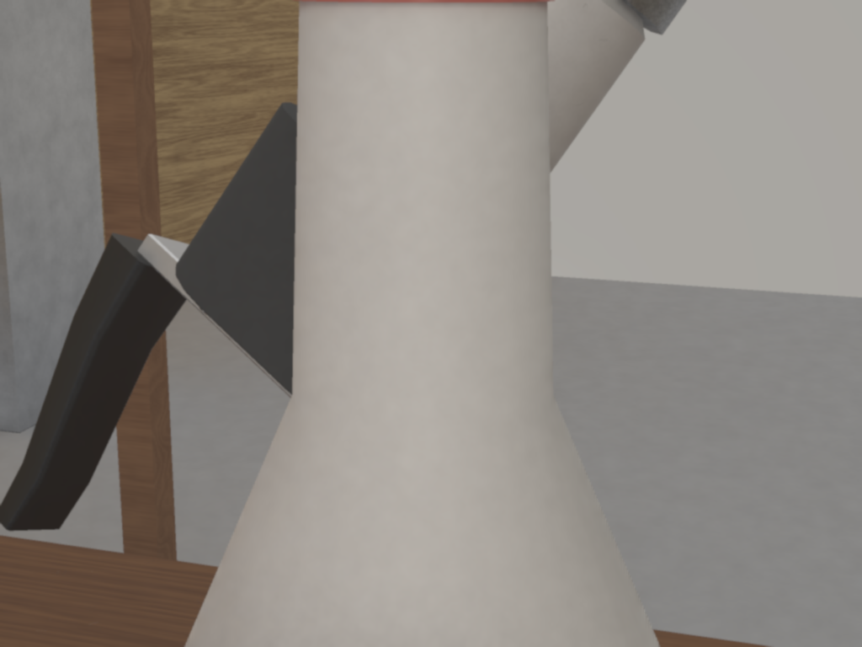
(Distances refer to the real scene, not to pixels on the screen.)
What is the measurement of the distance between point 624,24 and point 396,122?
6.19 inches

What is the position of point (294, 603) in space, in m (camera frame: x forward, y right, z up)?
(0.151, -0.015, -0.031)

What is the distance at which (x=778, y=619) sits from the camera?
2131 millimetres

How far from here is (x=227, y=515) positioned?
8.334 ft

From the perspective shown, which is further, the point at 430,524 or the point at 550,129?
the point at 550,129

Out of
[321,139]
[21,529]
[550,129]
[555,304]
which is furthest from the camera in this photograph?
[555,304]

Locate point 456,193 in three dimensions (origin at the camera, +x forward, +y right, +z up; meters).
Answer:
(0.144, 0.003, 0.014)

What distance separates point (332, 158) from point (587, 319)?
153.09 inches

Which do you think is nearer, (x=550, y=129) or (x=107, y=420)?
(x=550, y=129)

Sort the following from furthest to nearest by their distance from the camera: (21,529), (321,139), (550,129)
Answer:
(21,529) > (550,129) > (321,139)

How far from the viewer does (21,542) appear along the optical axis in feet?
2.310

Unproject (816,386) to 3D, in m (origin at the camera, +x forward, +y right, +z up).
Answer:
(3.356, 0.962, -0.157)

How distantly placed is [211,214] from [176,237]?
4.216 meters

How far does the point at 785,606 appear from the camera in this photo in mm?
2174

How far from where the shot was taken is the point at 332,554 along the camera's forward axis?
5.89 inches

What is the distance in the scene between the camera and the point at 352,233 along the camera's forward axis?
14.7 centimetres

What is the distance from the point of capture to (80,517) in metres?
2.526

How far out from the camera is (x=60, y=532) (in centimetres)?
245.7

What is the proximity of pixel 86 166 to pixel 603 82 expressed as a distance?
3006 mm

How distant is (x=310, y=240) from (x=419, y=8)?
1.15 inches

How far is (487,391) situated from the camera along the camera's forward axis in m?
0.150

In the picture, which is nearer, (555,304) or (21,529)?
(21,529)

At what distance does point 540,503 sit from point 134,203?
56.32 inches
